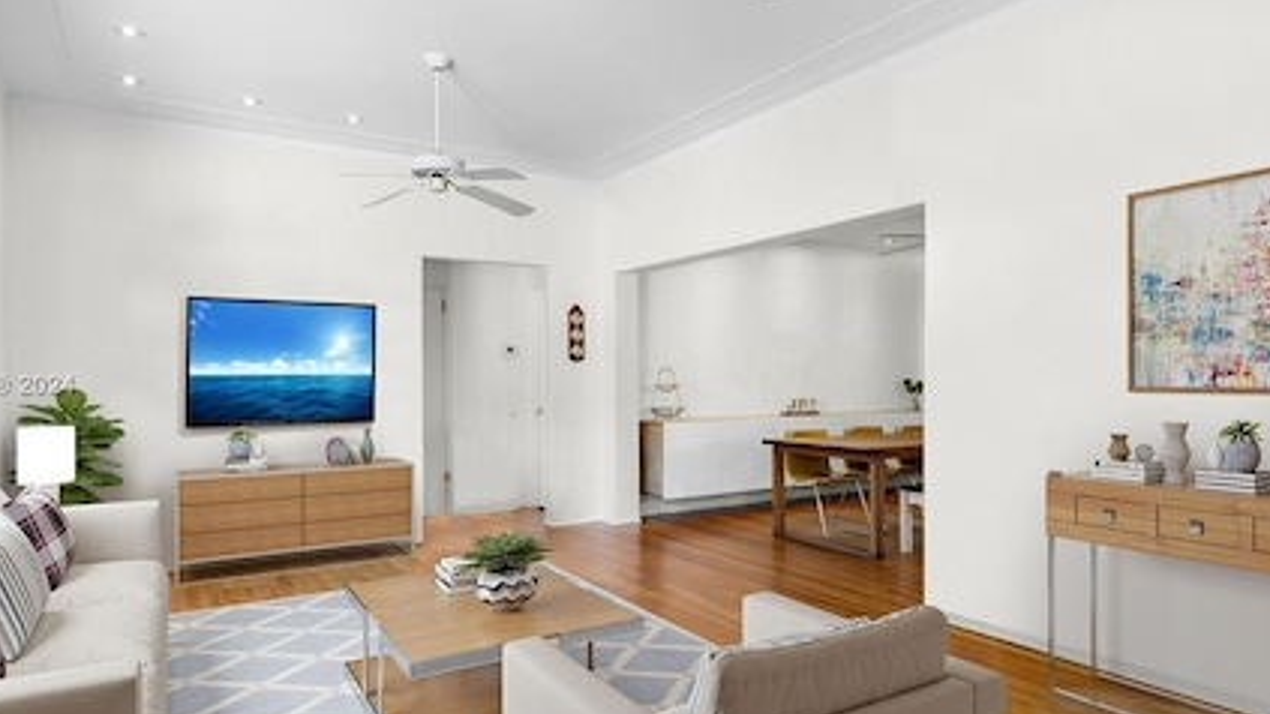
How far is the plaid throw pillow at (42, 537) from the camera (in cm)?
328.5
